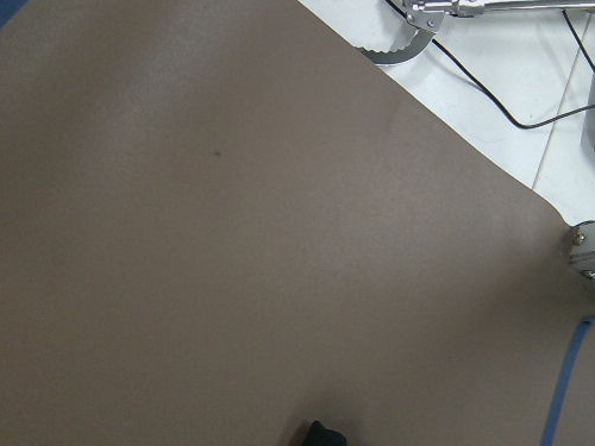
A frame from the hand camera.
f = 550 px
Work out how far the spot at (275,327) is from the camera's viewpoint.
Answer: 29.4 centimeters, roughly.
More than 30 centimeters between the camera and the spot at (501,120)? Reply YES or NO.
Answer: YES
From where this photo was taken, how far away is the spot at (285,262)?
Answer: That's 30.4 centimeters.
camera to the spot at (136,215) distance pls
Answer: It's roughly 27.5 centimeters from the lens.
